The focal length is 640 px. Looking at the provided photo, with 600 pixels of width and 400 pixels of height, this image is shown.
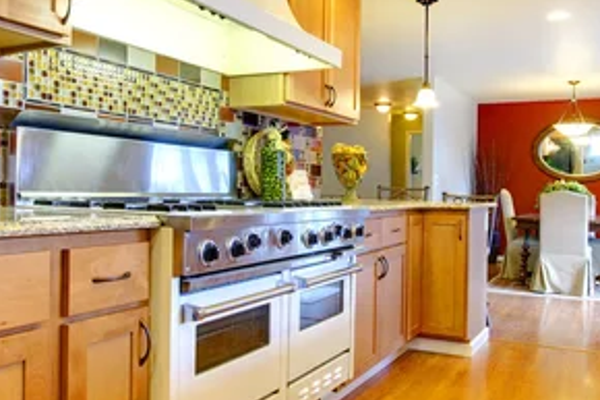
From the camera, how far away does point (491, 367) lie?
3486 mm

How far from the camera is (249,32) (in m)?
2.49

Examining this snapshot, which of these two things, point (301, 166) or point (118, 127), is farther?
point (301, 166)

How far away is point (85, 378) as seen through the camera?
1.48 meters

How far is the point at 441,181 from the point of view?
771 centimetres

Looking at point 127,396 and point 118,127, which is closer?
point 127,396

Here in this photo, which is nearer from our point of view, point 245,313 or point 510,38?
point 245,313

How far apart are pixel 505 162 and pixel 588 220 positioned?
335 centimetres

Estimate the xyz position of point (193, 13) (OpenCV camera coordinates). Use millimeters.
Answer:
(-384, -674, 2296)

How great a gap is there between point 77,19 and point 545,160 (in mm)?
7873

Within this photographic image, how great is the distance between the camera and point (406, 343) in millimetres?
3604

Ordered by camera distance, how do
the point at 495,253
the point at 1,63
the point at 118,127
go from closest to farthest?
the point at 1,63
the point at 118,127
the point at 495,253

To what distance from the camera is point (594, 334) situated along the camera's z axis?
14.1 feet

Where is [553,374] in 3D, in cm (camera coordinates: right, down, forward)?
(132, 90, 338)

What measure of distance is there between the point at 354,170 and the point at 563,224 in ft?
10.5

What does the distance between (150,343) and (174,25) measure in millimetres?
1308

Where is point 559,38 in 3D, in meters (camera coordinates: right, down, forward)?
(2.12, -1.32, 5.21)

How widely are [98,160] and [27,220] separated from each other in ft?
2.91

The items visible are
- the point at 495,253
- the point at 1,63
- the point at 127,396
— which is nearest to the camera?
the point at 127,396

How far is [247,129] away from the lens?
310 cm

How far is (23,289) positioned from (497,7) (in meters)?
3.89

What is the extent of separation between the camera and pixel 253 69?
2874 mm

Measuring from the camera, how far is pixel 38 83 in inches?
80.1
